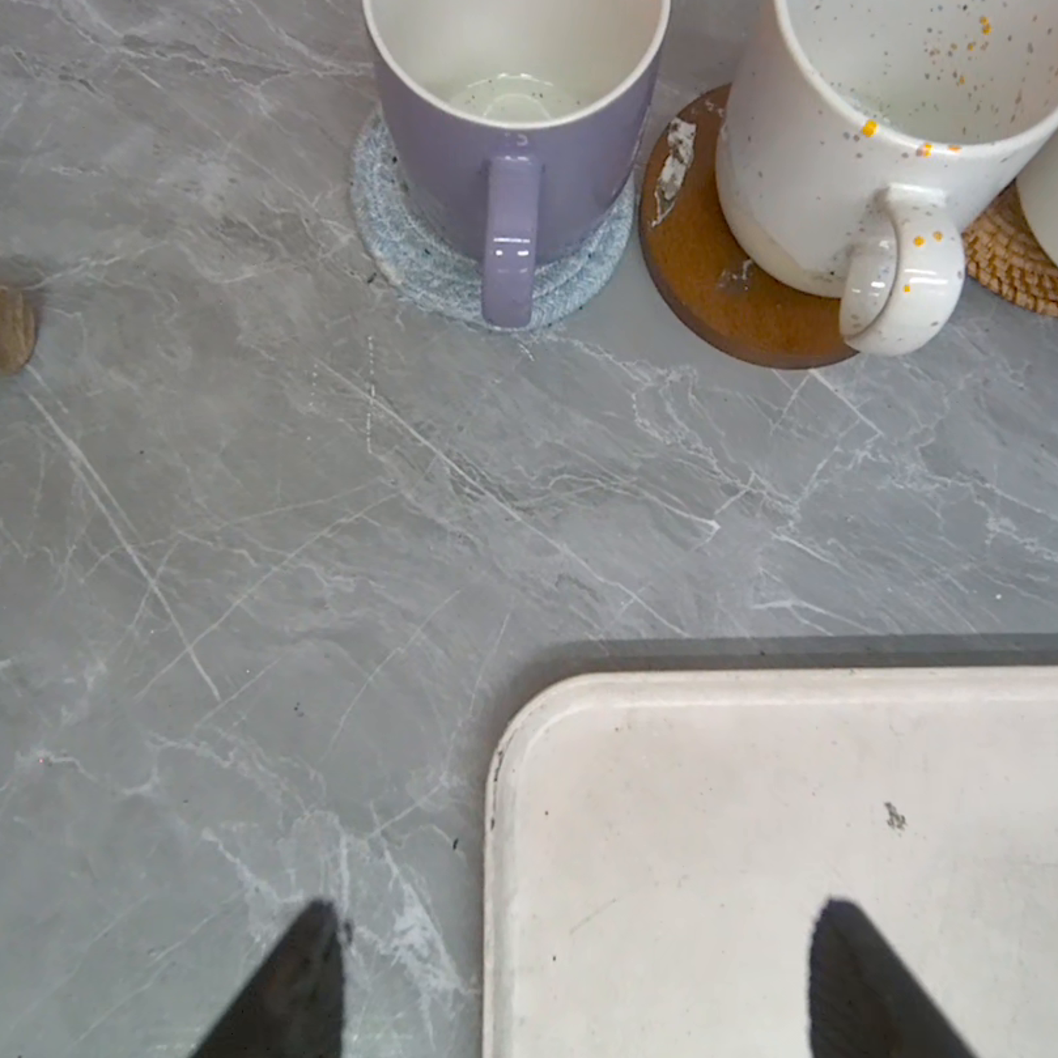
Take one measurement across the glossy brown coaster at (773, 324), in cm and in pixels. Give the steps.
True size ≈ 9.5 cm
Edge pixels: (664, 133), (784, 368)
Apparent size = √((784 - 664)² + (368 - 133)²) = 264 px
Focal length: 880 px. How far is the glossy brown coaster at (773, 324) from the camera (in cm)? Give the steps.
Depth = focal length × true size / apparent size = 880 × 9.5 / 264 = 31.7 cm
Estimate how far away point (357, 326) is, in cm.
31.4
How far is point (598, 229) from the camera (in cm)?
32.4
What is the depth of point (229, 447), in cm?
29.8
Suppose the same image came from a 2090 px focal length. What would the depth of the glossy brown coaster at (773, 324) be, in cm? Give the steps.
Depth = focal length × true size / apparent size = 2090 × 9.5 / 264 = 75.2 cm
